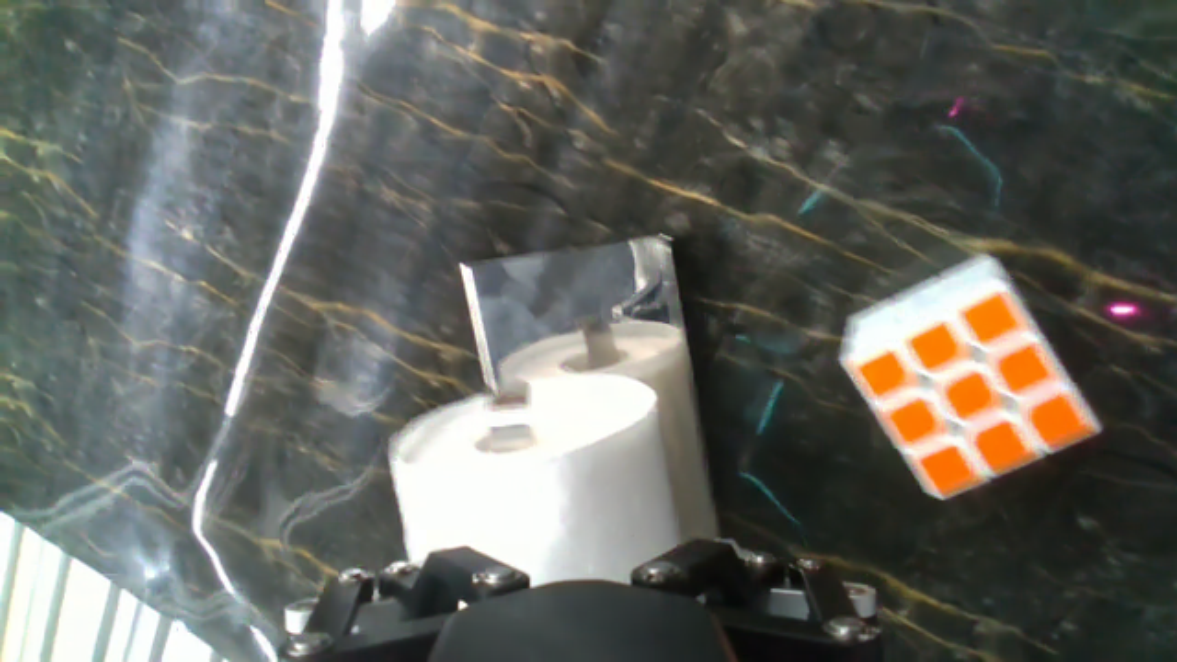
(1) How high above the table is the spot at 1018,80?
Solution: Around 0.0 cm.
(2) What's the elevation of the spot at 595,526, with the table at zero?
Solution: Around 10.1 cm.
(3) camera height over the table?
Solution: Around 33.8 cm.
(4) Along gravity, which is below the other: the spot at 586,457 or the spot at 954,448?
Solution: The spot at 954,448.
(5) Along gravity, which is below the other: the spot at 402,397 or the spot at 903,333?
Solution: The spot at 402,397.
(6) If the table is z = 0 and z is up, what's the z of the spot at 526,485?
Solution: Around 11.0 cm.
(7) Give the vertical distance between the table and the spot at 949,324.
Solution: Around 5.5 cm.
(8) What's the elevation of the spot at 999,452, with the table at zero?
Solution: Around 5.4 cm.
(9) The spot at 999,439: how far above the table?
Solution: Around 5.4 cm.
